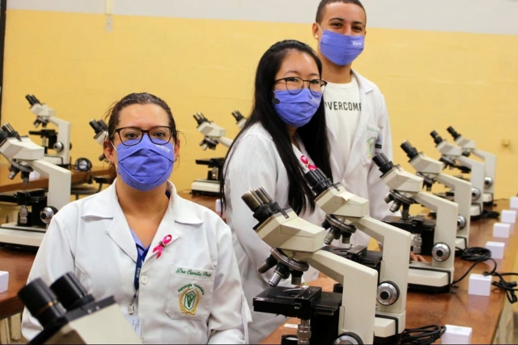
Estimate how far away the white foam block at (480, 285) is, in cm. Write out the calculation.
Opposite edges: (468, 285), (491, 285)
Real size: about 7.9 cm
Size in the image = 491 - 468 = 23 px
Focal length: about 680 px
Distance = focal length * real size / size in the image = 680 * 7.9 / 23 = 233.6 cm
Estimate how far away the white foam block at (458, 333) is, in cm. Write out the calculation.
Opposite edges: (441, 336), (471, 336)
Real size: about 7.8 cm
Size in the image = 471 - 441 = 30 px
Distance = focal length * real size / size in the image = 680 * 7.8 / 30 = 176.8 cm
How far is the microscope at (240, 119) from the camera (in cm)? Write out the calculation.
Opposite edges: (233, 110), (242, 128)
Real size: about 14.1 cm
Size in the image = sqrt((242 - 233)^2 + (128 - 110)^2) = 20 px
Distance = focal length * real size / size in the image = 680 * 14.1 / 20 = 479.4 cm
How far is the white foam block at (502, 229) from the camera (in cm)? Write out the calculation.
Opposite edges: (492, 230), (510, 230)
Real size: about 9.0 cm
Size in the image = 510 - 492 = 18 px
Distance = focal length * real size / size in the image = 680 * 9.0 / 18 = 340.0 cm
